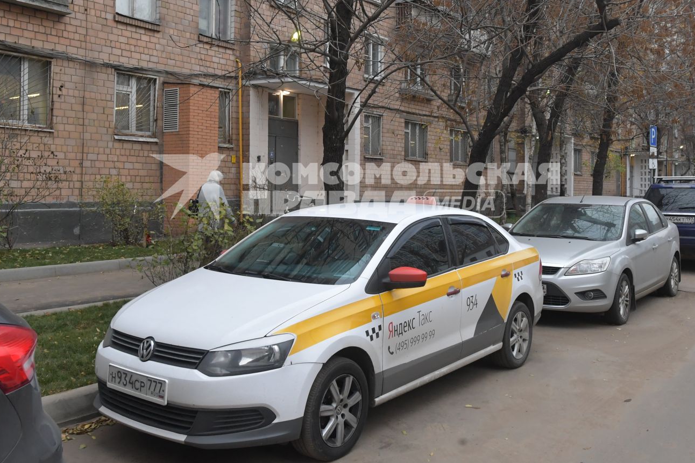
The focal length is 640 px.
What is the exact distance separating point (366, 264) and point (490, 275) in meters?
1.57

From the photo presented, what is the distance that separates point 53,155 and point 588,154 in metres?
29.4

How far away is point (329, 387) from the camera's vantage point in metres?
4.11

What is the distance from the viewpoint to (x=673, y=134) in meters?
30.0

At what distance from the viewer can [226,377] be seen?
373 centimetres

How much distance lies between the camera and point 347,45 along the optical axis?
802 centimetres

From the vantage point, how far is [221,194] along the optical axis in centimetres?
1005

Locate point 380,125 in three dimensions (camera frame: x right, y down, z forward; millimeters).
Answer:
(1158, -3707, 22152)

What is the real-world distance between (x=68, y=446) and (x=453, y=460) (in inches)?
100

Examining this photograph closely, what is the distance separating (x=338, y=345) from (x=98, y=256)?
8.57 metres

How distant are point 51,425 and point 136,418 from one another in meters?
1.26

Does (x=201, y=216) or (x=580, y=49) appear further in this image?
(x=580, y=49)

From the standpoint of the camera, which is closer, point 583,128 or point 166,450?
point 166,450

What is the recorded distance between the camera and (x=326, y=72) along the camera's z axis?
8.75 meters

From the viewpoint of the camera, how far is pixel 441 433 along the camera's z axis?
470cm

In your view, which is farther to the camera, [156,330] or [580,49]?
[580,49]

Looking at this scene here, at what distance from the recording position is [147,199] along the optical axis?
14.4 meters

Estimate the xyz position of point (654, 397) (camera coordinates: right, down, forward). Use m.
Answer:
(2.60, 1.40, 5.50)

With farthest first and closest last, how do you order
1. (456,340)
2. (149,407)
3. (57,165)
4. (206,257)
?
(57,165) → (206,257) → (456,340) → (149,407)

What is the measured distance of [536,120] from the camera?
51.7 ft

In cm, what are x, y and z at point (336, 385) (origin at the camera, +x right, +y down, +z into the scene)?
(-7, 98, 418)

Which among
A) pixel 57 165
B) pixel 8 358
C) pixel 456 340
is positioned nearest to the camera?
pixel 8 358

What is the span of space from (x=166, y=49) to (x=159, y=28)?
1.71ft
